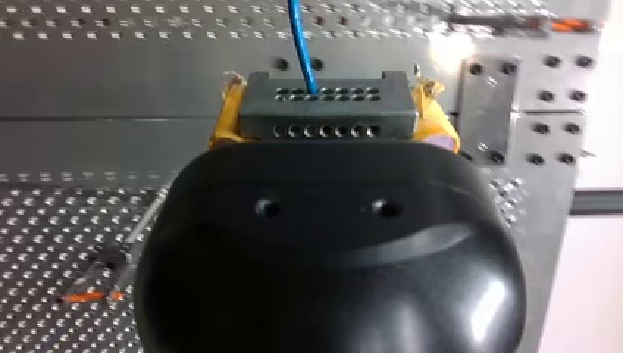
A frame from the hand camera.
1. Seen from the camera, which is farther off, the surface at column 585, row 209 or the surface at column 93, row 36? Reply in plain English.
the surface at column 585, row 209
2. Order the surface at column 331, row 16 and the surface at column 616, row 113 by distance to the camera: which is closest? Reply in plain English.
The closer one is the surface at column 331, row 16.
3. Checking: how far is the surface at column 379, row 74 from the surface at column 616, row 113? Measure in cm. Reply in plain English.
roughly 25.3 centimeters
4. How far from the camera would you say the surface at column 53, row 53 is? Measure in cm. Reply in plain English.
Close to 37.5 centimeters.
5. Camera-to-surface at column 46, row 187 range? Measure in cm. Reply in plain English.
Around 41.7 centimeters.
6. What's the z-distance of the surface at column 379, row 74 from the camera? Measure in cm. Reply in plain English.
39.3 centimeters, roughly.
7. Roughly how far is the surface at column 93, row 36 from the surface at column 53, row 53 in the actual scene? Measure in cm. Reply in plain English.
It's about 3.8 centimeters.
